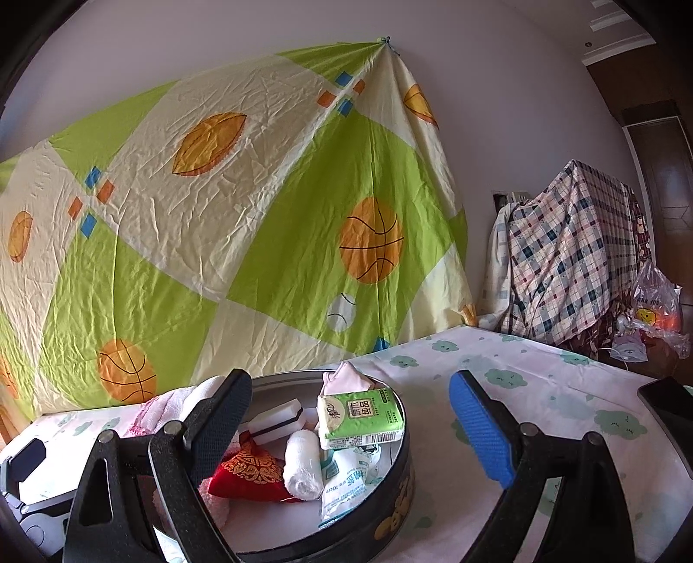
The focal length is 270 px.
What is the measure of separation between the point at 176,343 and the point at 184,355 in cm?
2.8

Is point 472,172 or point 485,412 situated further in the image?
point 472,172

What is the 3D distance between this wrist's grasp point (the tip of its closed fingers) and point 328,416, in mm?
102

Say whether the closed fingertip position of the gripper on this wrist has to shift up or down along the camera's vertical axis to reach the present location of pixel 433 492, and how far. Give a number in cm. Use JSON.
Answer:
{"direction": "down", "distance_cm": 12.6}

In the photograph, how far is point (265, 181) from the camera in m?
0.423

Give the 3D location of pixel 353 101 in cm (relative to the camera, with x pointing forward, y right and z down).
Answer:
(45.3, 0.9, -41.6)

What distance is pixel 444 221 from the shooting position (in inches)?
19.93

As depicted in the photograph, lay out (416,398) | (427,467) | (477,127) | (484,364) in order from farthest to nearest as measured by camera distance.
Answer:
(477,127)
(484,364)
(416,398)
(427,467)

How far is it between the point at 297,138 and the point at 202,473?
0.514 metres

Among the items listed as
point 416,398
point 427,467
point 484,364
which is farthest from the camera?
point 484,364

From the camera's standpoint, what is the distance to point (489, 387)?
30.6cm

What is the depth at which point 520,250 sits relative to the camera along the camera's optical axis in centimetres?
54.3

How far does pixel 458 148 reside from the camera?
0.557 meters

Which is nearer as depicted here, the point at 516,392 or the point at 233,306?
the point at 516,392

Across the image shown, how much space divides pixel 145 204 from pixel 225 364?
338 mm

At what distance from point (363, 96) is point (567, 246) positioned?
0.591 metres

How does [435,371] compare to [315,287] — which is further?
[315,287]

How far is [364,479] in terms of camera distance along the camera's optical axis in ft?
0.519

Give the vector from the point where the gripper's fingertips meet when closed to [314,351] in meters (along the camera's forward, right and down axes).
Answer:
(0.371, -0.068, 0.065)

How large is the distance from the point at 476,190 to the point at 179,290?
70.1 cm

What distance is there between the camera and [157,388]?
0.405m

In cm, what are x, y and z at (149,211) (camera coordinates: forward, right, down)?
(35.5, -35.5, -15.5)

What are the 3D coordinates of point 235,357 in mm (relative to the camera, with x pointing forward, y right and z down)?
(460, -214, 111)

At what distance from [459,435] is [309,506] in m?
0.165

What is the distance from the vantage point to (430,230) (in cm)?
51.0

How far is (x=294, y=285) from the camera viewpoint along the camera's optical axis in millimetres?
481

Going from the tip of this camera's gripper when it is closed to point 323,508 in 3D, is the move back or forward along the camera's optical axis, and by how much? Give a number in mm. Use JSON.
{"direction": "forward", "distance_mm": 30}
